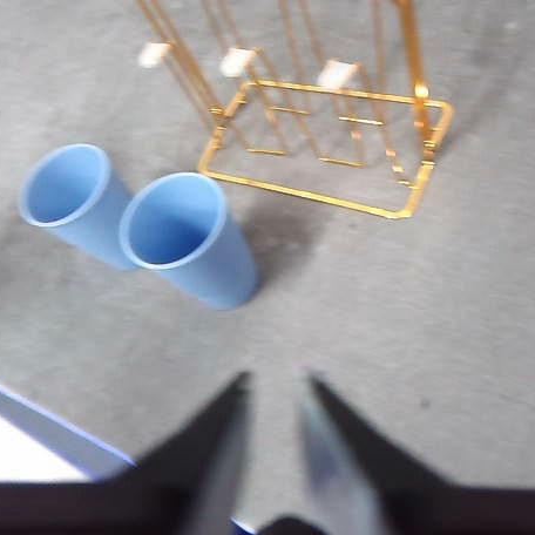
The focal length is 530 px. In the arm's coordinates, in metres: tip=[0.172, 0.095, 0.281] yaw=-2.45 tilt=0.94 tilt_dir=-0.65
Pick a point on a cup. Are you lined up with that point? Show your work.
Cup: pixel (181, 234)
Where the gripper would land if it went straight down: (399, 529)
Error right in the picture ≈ -0.152 m
Error up in the picture ≈ 0.222 m
Picture right, in the arm's axes = (cos(yaw), sin(yaw)) = (cos(-2.45), sin(-2.45)) = (-0.770, -0.638)
Picture up, in the arm's axes = (-sin(yaw), cos(yaw)) = (0.638, -0.770)
Move = error right × picture right + error up × picture up = -0.152 × (-0.770, -0.638) + 0.222 × (0.638, -0.770) = (0.259, -0.074) m
Goal = tip + move = (0.172, 0.095) + (0.259, -0.074) = (0.431, 0.021) m
Distance to move = √(0.259² + (-0.074)²) = 0.269 m
Lined up (within 0.02 m)? 0.269 ≥ 0.02, so no
